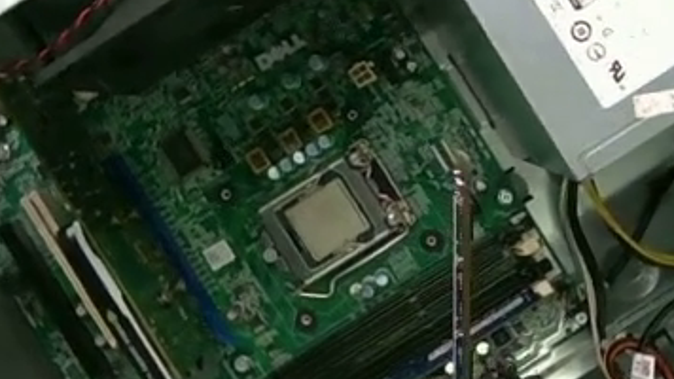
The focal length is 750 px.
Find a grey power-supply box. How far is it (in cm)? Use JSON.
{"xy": [601, 14], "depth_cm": 24.0}
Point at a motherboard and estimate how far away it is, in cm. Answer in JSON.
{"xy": [218, 245], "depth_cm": 37.8}
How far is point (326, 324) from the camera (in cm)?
37.9
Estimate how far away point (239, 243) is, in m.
0.378
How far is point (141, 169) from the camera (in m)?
0.378
